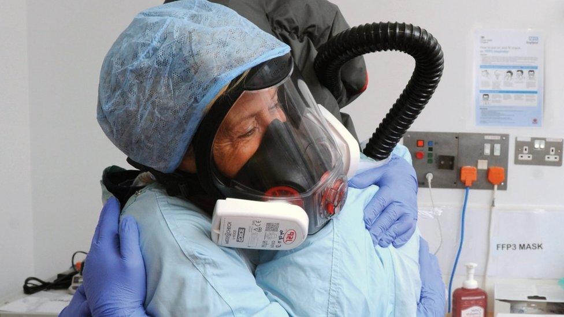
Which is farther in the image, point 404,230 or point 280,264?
point 404,230

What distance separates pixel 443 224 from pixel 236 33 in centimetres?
140

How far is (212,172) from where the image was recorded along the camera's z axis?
2.92 ft

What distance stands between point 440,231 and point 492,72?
585 millimetres

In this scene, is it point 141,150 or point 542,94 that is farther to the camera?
point 542,94

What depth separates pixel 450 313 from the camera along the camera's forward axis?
202 cm

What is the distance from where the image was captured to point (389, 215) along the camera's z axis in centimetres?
109

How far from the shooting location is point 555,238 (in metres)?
2.00

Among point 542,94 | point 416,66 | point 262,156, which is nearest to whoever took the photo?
point 262,156

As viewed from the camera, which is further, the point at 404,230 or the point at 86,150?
the point at 86,150

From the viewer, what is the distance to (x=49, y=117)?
210 centimetres

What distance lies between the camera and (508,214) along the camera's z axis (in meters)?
2.01

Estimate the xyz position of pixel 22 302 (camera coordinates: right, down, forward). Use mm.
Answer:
(-805, 447, 1782)

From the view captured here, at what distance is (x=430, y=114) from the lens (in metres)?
2.01

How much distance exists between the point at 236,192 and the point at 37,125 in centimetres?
147

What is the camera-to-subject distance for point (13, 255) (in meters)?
2.03

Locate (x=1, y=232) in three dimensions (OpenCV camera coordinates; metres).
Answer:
(-0.96, 0.26, 1.96)

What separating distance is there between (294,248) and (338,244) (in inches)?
2.7

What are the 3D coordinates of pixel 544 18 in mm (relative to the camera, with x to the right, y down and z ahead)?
(902, -482, 1969)

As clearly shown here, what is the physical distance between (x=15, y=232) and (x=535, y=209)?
184 centimetres

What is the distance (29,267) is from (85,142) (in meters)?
0.51

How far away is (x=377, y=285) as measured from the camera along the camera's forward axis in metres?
0.91

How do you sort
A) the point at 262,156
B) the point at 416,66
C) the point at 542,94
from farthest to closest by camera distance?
the point at 542,94
the point at 416,66
the point at 262,156
